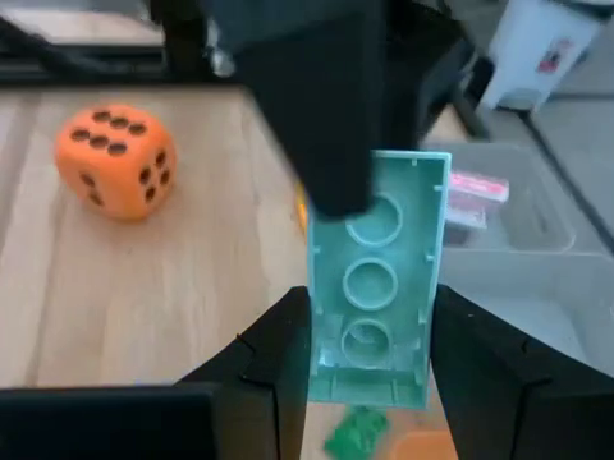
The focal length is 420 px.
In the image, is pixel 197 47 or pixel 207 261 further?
pixel 197 47

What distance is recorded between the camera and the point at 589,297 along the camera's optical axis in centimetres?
38.0

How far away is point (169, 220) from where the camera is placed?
426mm

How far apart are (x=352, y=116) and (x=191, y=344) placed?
1.058 ft

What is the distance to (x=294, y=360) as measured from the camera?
0.248ft

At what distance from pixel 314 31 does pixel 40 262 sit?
400 millimetres

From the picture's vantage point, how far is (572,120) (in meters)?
2.07

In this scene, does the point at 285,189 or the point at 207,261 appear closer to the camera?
the point at 207,261

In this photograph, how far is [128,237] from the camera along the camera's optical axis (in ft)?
1.34

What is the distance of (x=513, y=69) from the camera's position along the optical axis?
186.8 cm

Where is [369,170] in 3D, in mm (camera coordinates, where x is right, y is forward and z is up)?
(11, 74, 11)

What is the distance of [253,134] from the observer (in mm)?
512

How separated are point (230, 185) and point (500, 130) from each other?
184.8cm

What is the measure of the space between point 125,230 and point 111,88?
223mm

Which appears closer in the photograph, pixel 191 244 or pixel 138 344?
pixel 138 344

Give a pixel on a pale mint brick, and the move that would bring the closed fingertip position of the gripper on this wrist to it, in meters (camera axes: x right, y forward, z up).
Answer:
(374,288), offset (0.000, -0.009, 0.005)

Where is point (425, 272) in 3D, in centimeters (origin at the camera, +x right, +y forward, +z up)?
(2.8, 9.7, -1.0)

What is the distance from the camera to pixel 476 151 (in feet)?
1.42
